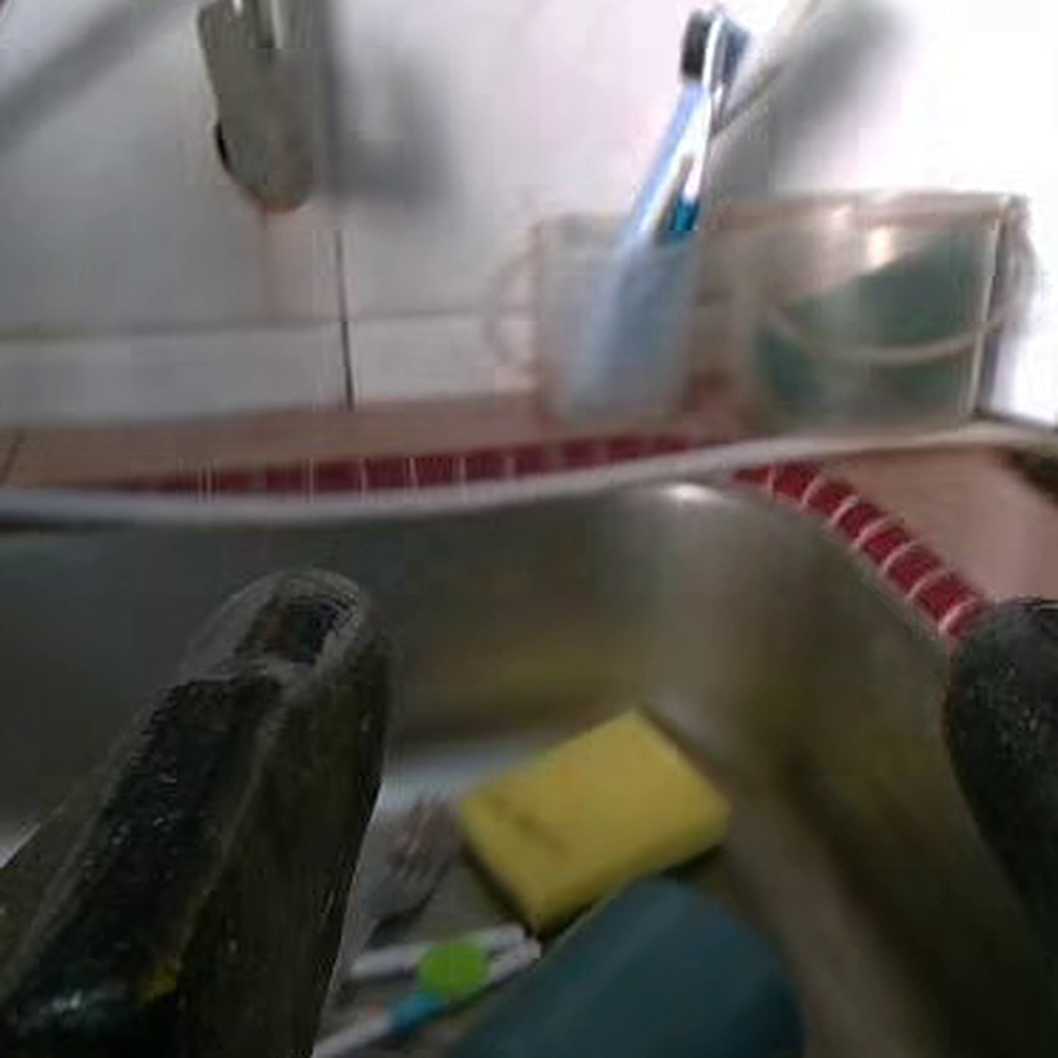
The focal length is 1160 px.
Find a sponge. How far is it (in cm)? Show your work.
Location: (607, 806)
Edge pixels: (488, 870), (691, 769)
Apparent size = √((691 - 488)² + (870 - 769)²) = 227 px
Real size ≈ 9.2 cm
Distance from the camera = focal length · real size / apparent size = 1160 · 9.2 / 227 = 47.0 cm
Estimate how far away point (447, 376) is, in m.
0.50
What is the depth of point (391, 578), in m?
0.44
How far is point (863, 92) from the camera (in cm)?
50.5
